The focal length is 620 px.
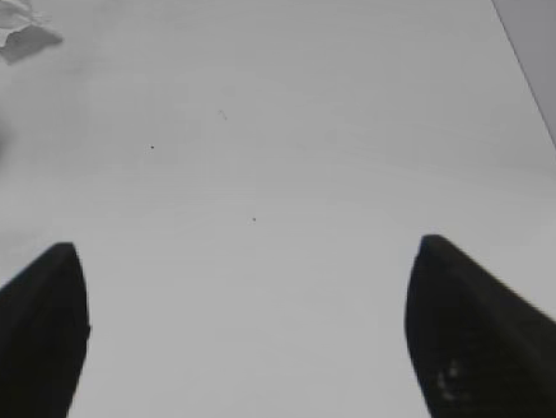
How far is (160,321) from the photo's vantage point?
357 millimetres

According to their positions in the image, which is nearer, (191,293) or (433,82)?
(191,293)

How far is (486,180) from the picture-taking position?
16.69 inches

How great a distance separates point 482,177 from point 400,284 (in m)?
0.105

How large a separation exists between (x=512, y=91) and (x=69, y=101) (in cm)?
32.7

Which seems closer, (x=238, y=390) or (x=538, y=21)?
(x=238, y=390)

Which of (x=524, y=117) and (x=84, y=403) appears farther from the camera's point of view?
(x=524, y=117)

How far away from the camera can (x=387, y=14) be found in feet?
1.681

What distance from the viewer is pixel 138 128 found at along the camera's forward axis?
0.429 m

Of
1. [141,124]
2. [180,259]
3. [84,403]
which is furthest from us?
[141,124]

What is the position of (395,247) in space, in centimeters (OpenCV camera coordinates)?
(7.2, 2.4, 38.9)

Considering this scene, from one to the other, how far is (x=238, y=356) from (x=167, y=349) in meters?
0.039

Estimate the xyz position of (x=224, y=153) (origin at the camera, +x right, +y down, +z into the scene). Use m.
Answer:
(-0.036, -0.038, 0.422)

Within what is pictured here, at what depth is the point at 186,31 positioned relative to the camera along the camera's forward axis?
0.484 m

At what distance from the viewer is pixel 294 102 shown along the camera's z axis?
0.450 metres

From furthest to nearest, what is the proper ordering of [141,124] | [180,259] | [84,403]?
[141,124]
[180,259]
[84,403]

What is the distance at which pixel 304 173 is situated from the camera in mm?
417

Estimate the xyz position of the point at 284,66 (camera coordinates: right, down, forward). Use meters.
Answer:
(0.005, -0.108, 0.470)

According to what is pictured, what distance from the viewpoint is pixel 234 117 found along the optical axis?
440 millimetres

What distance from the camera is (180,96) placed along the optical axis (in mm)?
447

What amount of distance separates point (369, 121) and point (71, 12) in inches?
9.99

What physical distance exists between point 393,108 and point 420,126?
24mm

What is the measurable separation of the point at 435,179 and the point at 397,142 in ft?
0.124
